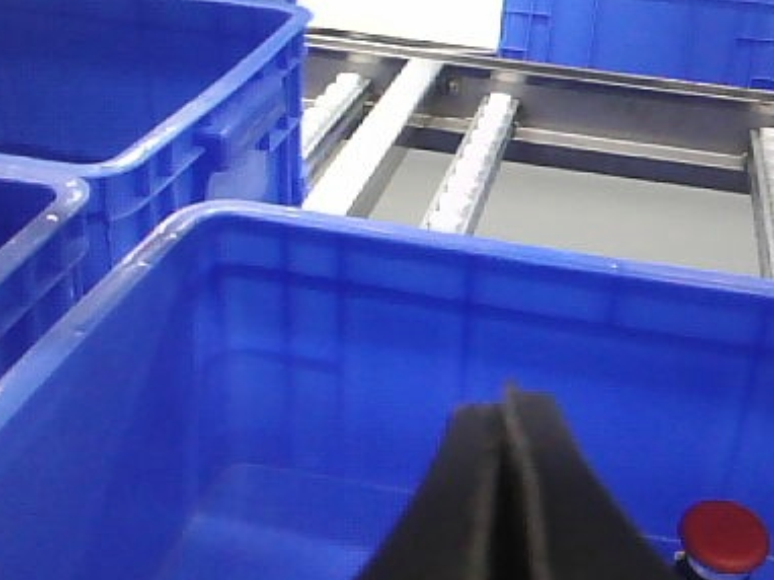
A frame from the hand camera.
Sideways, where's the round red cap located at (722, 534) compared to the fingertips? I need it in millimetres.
right: 99 mm
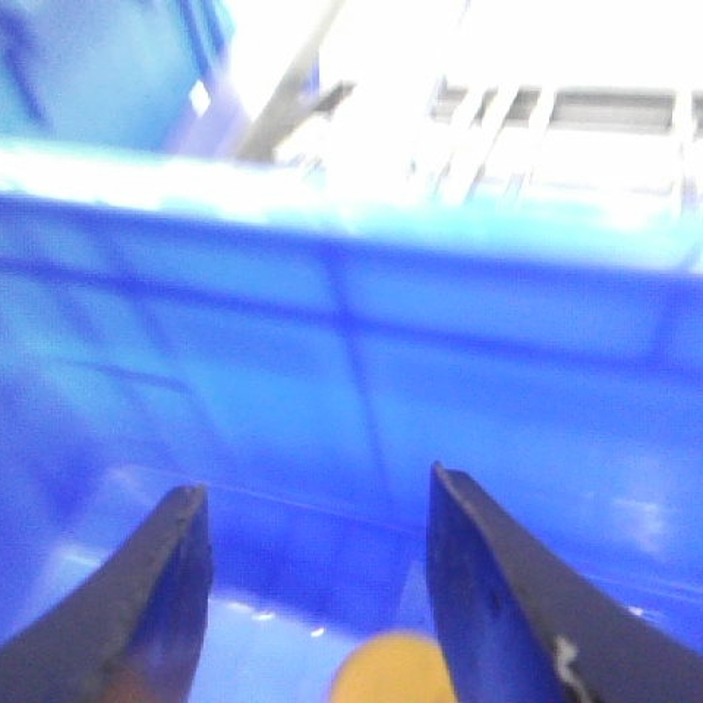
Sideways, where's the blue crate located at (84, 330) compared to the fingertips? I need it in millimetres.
left: 80 mm
